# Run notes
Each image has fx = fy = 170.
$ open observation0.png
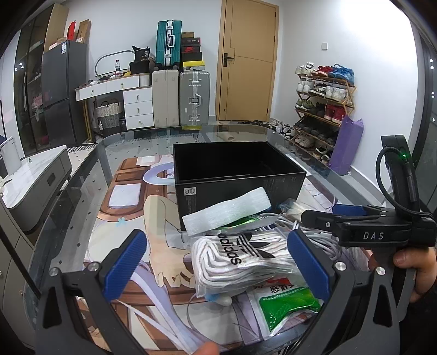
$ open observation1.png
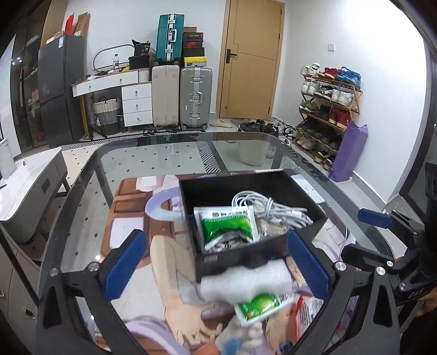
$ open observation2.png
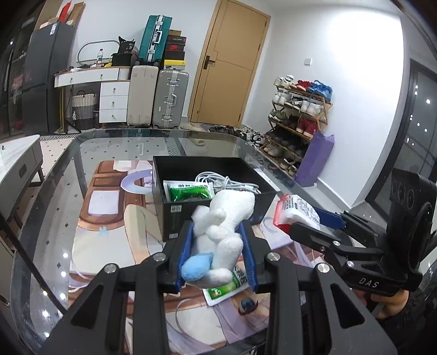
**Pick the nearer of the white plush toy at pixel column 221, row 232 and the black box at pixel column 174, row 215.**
The white plush toy

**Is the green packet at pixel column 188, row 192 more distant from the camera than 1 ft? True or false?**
False

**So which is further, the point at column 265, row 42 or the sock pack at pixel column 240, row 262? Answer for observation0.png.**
The point at column 265, row 42

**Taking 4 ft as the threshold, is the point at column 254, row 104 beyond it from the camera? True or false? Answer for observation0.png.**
True

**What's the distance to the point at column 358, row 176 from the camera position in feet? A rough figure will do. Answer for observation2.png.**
4 ft

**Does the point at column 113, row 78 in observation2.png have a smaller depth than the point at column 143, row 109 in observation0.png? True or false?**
True

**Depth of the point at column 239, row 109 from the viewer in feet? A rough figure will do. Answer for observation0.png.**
8 ft

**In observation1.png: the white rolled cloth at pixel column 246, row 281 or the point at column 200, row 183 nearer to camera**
The white rolled cloth at pixel column 246, row 281

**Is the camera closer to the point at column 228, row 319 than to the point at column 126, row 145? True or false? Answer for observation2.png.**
True

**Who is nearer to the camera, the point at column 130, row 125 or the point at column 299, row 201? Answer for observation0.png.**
The point at column 299, row 201

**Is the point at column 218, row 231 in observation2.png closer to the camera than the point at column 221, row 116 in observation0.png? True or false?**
True

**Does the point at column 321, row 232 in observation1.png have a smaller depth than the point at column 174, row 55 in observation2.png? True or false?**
True

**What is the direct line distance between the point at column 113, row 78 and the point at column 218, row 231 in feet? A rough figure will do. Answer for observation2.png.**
6 ft

